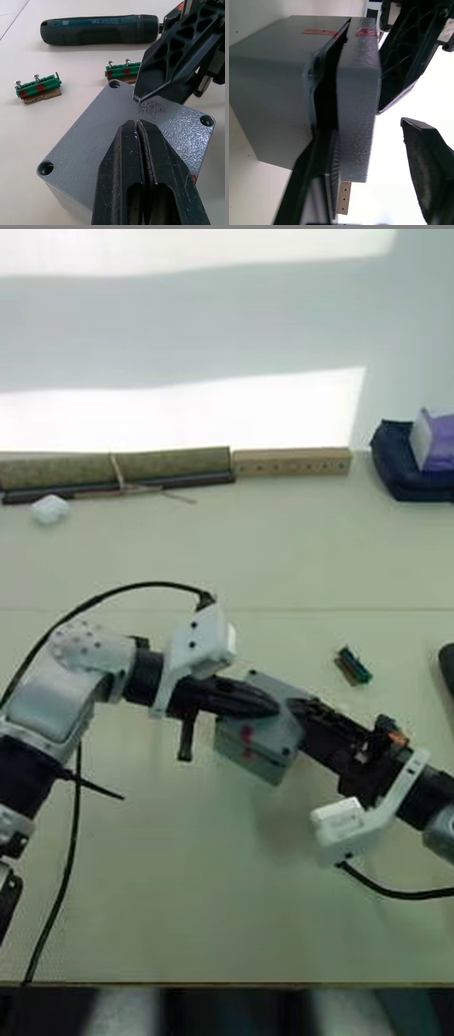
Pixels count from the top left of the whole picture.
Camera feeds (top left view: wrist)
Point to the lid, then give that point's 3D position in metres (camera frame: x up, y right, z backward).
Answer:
[108,112], at (0.000, -0.002, -0.118)

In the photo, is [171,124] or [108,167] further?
[171,124]

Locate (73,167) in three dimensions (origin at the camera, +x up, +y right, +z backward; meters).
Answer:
(-0.030, -0.021, -0.100)

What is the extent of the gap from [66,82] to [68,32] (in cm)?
8.4

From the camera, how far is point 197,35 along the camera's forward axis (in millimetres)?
99

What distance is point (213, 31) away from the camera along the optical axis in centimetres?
10.4

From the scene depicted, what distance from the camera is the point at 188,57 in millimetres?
100

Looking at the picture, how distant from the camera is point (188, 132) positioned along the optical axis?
0.348 feet

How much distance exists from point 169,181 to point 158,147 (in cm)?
1.4

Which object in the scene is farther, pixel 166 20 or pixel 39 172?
pixel 166 20

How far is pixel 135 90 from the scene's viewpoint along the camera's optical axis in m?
0.116

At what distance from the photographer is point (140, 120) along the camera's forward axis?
0.096m

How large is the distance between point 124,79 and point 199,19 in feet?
0.430

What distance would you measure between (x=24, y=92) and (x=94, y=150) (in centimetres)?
14.8

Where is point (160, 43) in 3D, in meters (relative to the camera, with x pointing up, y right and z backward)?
(0.040, 0.028, -0.106)

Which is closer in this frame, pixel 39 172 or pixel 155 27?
pixel 39 172

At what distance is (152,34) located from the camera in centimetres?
27.3

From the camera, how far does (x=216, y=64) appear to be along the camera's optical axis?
120mm
